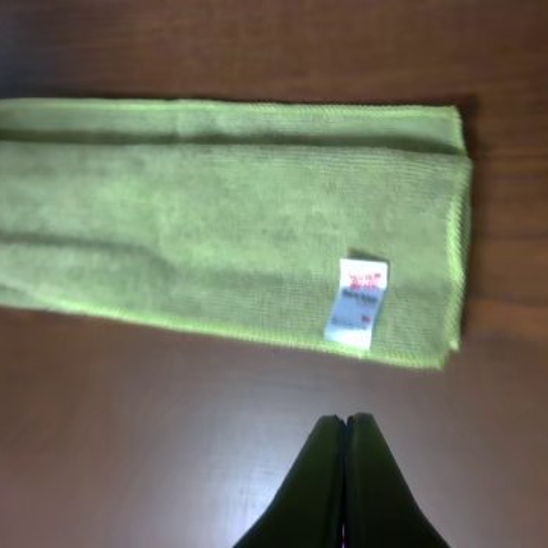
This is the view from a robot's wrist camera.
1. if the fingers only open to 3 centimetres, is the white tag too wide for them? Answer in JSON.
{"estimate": false}
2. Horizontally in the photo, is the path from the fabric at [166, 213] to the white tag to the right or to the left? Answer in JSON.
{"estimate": "right"}
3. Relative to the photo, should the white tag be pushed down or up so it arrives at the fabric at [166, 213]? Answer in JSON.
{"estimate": "up"}
